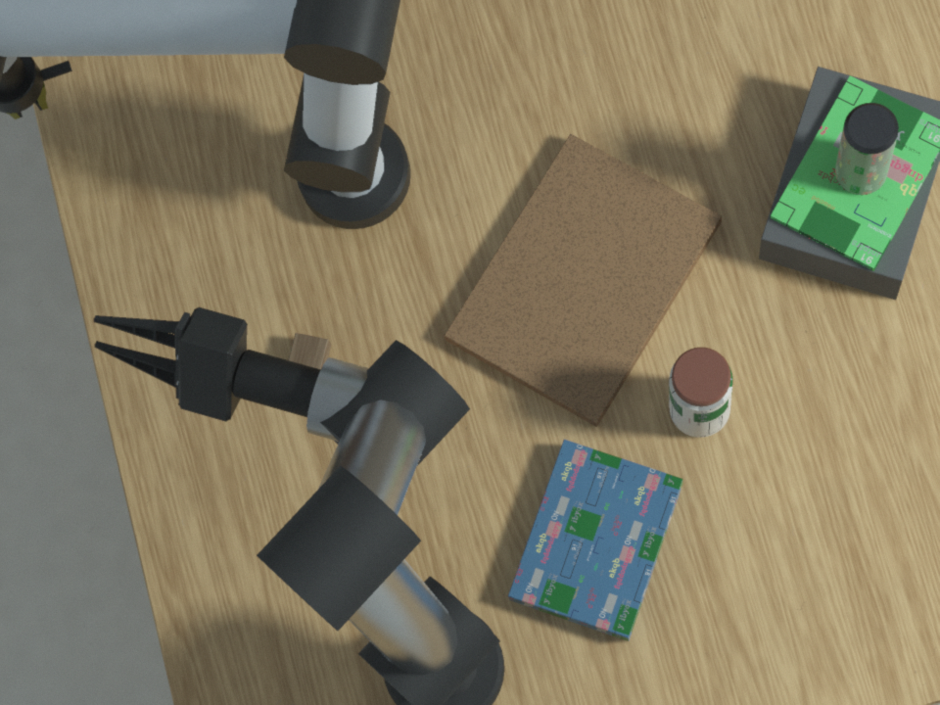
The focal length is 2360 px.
Q: Estimate the camera's range to the jar.
A) 43 cm
B) 231 cm
C) 75 cm
D) 132 cm
A: B
Q: Not the length, the width: how wide is the can?
A) 5 cm
B) 8 cm
C) 12 cm
A: A
Q: Compared to 30 cm, is the box at pixel <583, 279> wider?
A) Yes
B) No
A: B
